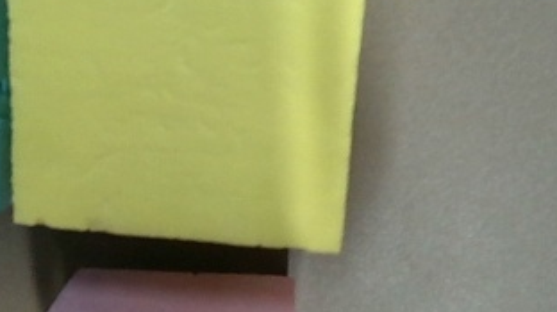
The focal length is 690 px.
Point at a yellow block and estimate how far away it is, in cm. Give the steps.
Position in the image: (184, 40)
Endpoints: (12, 77), (356, 79)
Apparent size = sqrt((356 - 12)^2 + (79 - 77)^2) = 344 px
True size: about 6.2 cm
Depth = focal length * true size / apparent size = 690 * 6.2 / 344 = 12.4 cm
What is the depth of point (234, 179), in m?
0.126
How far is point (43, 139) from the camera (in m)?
0.129
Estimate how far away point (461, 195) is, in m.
0.179
